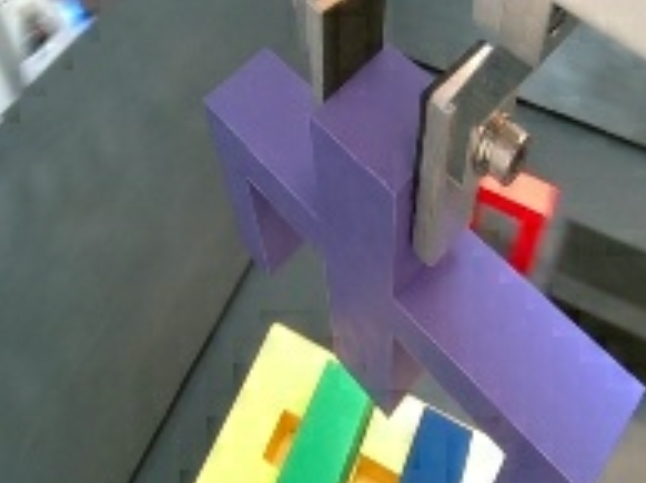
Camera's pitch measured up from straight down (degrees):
41°
